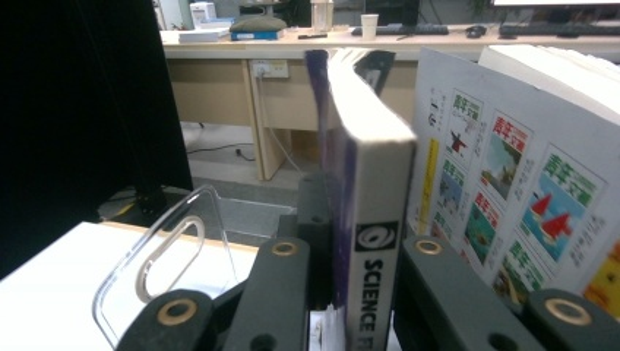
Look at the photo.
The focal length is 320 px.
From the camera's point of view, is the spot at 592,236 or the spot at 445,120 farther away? the spot at 445,120
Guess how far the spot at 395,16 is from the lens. about 1696 millimeters
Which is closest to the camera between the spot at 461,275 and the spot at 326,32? the spot at 461,275
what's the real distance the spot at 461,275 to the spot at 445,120 about 123 millimeters
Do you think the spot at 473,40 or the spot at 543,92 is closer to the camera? the spot at 543,92
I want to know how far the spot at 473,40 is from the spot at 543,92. about 1400 millimeters
